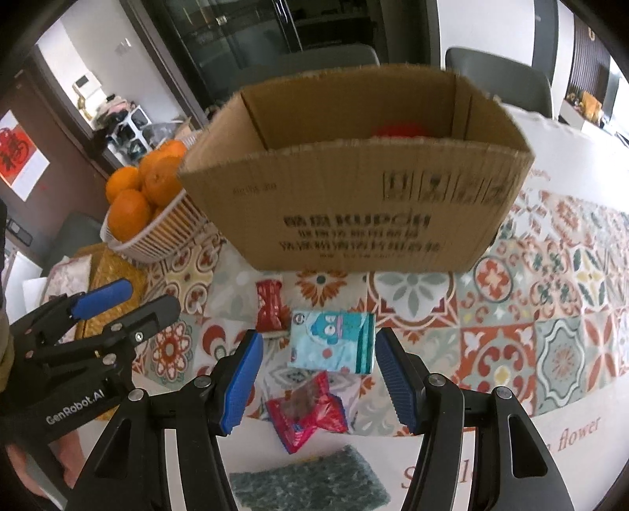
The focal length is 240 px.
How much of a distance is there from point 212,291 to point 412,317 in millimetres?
225

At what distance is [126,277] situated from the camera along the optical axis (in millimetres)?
275

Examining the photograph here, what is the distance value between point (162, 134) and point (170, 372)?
5.221 feet

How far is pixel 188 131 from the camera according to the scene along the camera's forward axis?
125.5 cm

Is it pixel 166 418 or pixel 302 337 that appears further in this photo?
pixel 302 337

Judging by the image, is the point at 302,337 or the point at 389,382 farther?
the point at 302,337

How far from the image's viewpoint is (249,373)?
0.10m

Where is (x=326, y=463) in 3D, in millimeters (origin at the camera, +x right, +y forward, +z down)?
(7, 150, 155)

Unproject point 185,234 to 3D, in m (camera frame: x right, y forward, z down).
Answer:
(-0.188, 0.304, -0.052)

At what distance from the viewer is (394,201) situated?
0.14 meters

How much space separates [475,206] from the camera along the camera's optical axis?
124mm

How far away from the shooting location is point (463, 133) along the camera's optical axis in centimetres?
17.7

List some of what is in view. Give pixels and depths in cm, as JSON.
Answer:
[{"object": "red-pink crinkly packet", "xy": [307, 413], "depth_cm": 16.6}, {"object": "red packet", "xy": [269, 309], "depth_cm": 22.6}, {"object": "open cardboard box", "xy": [354, 212], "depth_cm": 15.2}, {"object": "light-blue tissue pack", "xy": [332, 340], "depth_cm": 19.0}]

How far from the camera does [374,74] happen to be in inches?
6.60

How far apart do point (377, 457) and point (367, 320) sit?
0.13 m

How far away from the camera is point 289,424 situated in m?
0.17

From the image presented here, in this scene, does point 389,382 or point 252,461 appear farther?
point 252,461

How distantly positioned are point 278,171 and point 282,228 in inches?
2.33
